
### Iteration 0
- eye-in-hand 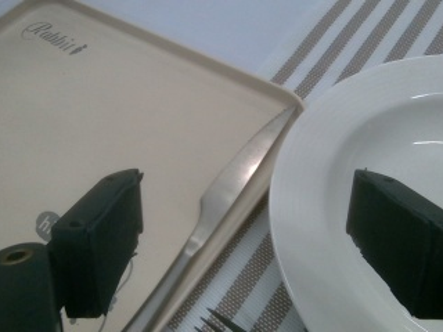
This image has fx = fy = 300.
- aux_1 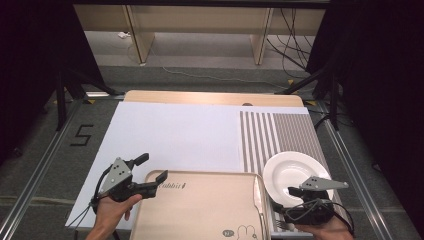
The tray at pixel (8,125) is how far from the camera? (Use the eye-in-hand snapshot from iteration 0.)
about 26.9 cm
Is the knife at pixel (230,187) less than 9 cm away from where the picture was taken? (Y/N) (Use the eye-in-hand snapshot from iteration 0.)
N

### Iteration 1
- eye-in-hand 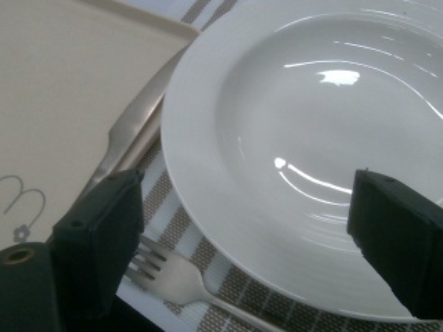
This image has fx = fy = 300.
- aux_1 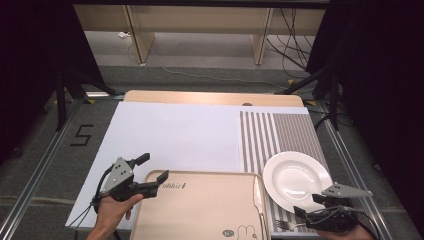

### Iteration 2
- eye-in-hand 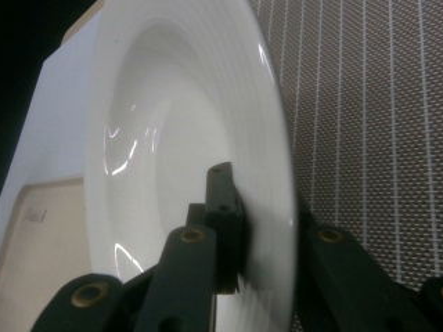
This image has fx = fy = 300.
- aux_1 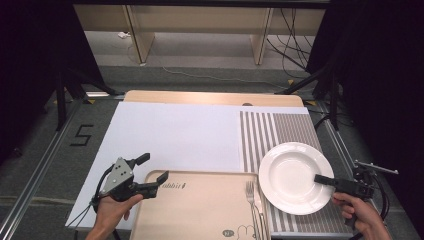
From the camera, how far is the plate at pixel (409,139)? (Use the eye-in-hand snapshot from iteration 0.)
about 18.8 cm
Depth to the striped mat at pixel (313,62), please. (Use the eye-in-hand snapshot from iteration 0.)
about 25.4 cm
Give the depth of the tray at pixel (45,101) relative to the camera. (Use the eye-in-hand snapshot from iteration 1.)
about 23.1 cm
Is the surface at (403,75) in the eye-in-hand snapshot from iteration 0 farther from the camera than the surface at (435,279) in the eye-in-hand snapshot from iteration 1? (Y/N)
Y
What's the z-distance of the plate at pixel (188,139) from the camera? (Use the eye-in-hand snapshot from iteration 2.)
about 16.7 cm
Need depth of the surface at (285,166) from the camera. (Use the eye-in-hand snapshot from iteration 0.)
about 16.7 cm
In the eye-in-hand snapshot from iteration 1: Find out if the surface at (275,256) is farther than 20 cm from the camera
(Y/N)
N
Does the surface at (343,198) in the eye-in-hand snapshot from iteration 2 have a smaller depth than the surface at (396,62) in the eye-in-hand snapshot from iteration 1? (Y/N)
Y
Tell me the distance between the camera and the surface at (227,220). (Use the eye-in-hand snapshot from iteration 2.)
about 7.6 cm
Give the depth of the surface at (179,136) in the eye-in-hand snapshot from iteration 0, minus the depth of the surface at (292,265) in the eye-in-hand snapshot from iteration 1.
9.7 cm
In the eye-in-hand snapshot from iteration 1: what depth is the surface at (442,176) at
about 16.5 cm
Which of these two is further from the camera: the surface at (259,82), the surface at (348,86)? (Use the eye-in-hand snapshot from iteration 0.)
the surface at (259,82)
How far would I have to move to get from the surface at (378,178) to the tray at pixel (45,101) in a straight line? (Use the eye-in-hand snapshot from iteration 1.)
about 23.8 cm
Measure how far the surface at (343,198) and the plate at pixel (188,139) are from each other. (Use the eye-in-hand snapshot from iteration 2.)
about 8.7 cm
